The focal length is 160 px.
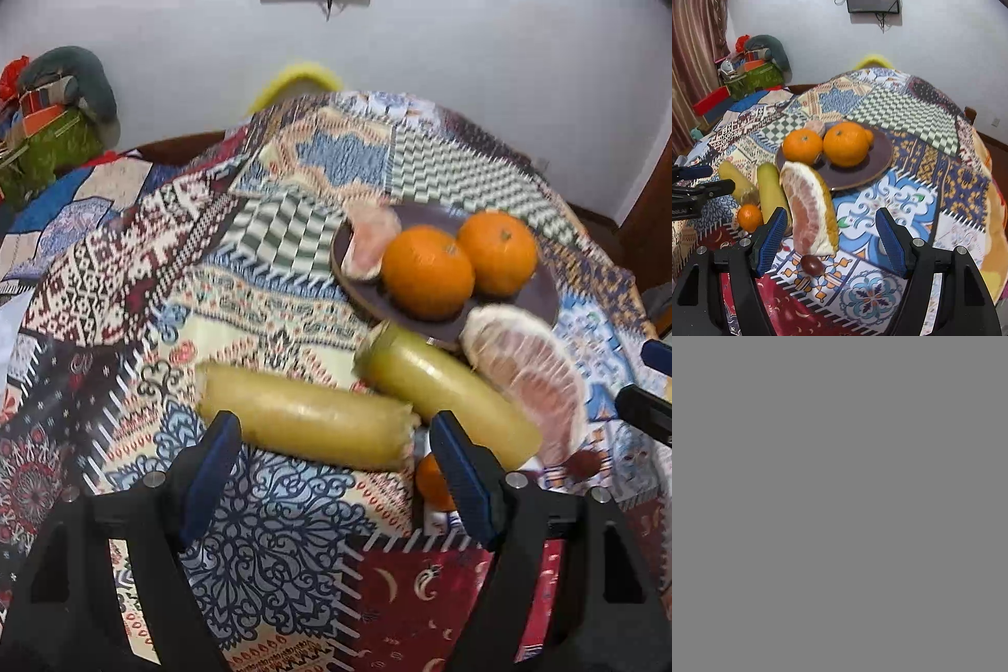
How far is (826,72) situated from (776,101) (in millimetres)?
745

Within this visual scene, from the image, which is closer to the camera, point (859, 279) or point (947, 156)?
point (859, 279)

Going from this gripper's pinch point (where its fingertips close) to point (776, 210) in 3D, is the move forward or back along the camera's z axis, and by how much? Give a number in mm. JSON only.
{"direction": "back", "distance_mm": 25}

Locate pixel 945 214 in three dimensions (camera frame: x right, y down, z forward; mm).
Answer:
(143, 61, 174)

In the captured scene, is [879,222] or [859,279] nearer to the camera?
[879,222]

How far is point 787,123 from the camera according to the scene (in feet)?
1.097

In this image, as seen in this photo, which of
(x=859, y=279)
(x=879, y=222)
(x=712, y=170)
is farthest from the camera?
(x=712, y=170)

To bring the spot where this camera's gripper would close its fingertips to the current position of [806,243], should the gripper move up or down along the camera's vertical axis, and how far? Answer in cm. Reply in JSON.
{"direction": "down", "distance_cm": 4.0}

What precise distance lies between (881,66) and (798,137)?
1277 millimetres

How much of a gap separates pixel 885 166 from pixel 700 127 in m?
1.270

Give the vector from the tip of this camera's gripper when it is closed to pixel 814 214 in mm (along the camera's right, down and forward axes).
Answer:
(-19, 8, 28)

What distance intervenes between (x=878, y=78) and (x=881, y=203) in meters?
0.439

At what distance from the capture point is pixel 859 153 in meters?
0.213

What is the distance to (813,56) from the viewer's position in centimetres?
123.8

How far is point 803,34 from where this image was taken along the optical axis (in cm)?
107.3

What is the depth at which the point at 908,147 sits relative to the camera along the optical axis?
0.267 m

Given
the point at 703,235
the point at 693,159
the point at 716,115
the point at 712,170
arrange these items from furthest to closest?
the point at 716,115
the point at 693,159
the point at 712,170
the point at 703,235

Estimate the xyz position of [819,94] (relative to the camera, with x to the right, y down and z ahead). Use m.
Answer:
(-0.057, -0.216, 0.430)

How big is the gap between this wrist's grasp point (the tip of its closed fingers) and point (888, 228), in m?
0.054

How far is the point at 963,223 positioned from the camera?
0.536 ft

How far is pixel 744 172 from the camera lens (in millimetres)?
248

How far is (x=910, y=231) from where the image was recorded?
0.158m

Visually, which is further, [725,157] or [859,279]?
[725,157]

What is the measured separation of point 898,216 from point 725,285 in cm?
22.3

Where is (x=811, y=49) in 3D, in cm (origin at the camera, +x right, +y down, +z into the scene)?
(-24.9, -111.5, 117.8)

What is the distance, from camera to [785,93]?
2.912 ft

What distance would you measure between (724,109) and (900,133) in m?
1.133
